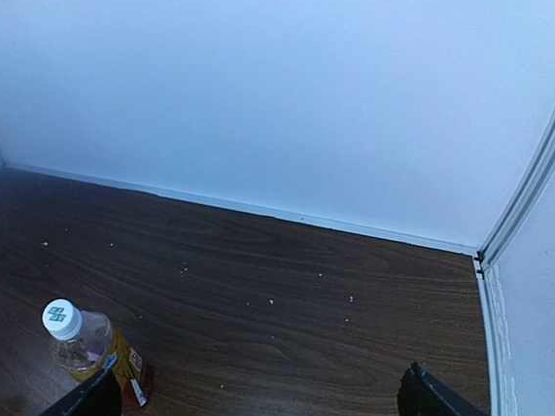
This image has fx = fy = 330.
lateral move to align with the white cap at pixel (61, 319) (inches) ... 5.9 left
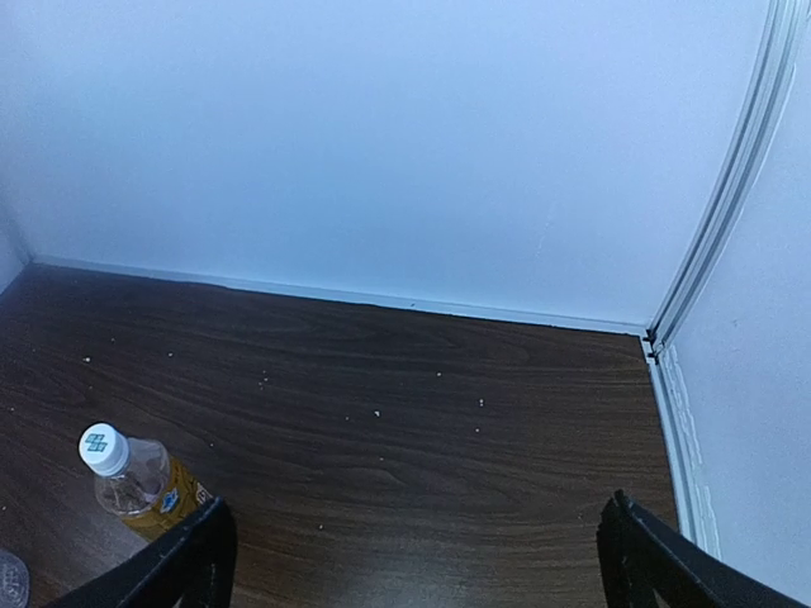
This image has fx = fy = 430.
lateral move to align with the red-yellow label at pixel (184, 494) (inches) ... 6.5 left
